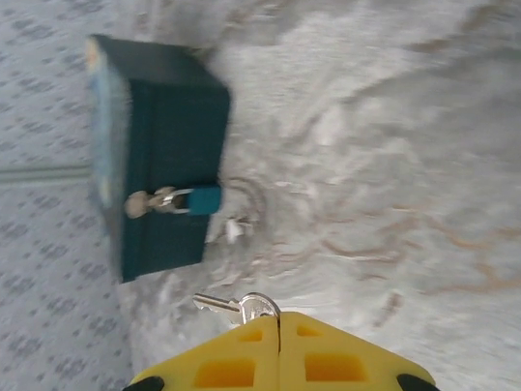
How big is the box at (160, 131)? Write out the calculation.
Physical span ≈ 19.1 cm
Endpoints: (157, 43), (166, 269)
Apparent span = √((166 - 157)² + (269 - 43)²) = 226 px
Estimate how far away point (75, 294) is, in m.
0.75
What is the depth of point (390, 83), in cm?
15.8
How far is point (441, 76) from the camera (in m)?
0.14
